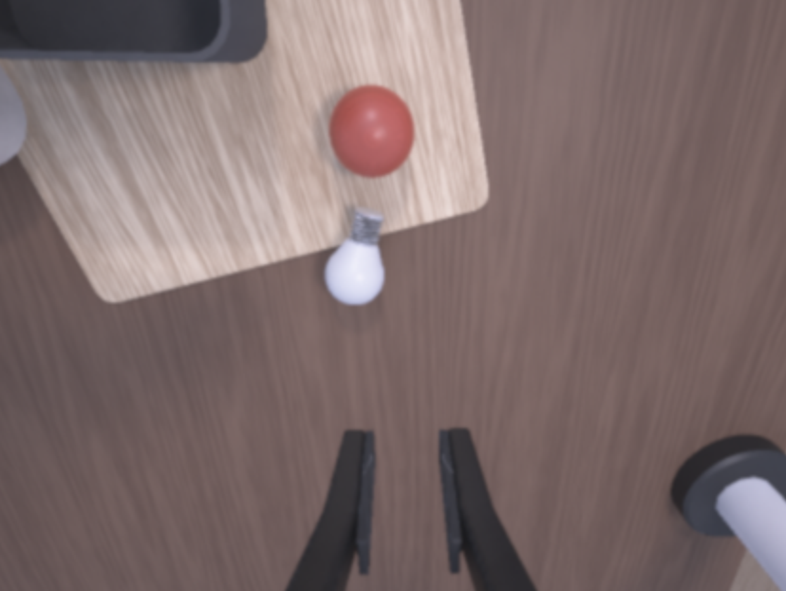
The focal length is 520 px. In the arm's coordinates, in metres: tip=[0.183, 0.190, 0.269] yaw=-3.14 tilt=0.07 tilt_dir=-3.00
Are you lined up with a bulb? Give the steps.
Bulb: at (357, 261)
Where the gripper would land: (380, 224)
Offset right in the image ≈ -0.013 m
Offset up in the image ≈ -0.012 m
Image right, in the arm's axes = (cos(yaw), sin(yaw)) = (cos(-3.14), sin(-3.14)) = (-1.000, -0.002)
Image up, in the arm's axes = (-sin(yaw), cos(yaw)) = (0.002, -1.000)
Move = offset right · image right + offset up · image up = -0.013 · (-1.000, -0.002) + (-0.012) · (0.002, -1.000) = (0.013, 0.012) m
Goal = tip + move = (0.183, 0.190) + (0.013, 0.012) = (0.196, 0.202) m
Length of the move = √(0.013² + 0.012²) = 0.018 m
Lined up (within 0.02 m)? 0.018 < 0.02, so yes
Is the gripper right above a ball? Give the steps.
Ball: at (371, 132)
Where the gripper would land: (380, 224)
Offset right in the image ≈ -0.003 m
Offset up in the image ≈ 0.054 m
Image right, in the arm's axes = (cos(yaw), sin(yaw)) = (cos(-3.14), sin(-3.14)) = (-1.000, -0.002)
Image up, in the arm's axes = (-sin(yaw), cos(yaw)) = (0.002, -1.000)
Move = offset right · image right + offset up · image up = -0.003 · (-1.000, -0.002) + 0.054 · (0.002, -1.000) = (0.003, -0.054) m
Goal = tip + move = (0.183, 0.190) + (0.003, -0.054) = (0.186, 0.136) m
Length of the move = √(0.003² + (-0.054)²) = 0.054 m
Lined up (within 0.02 m)? 0.054 ≥ 0.02, so no
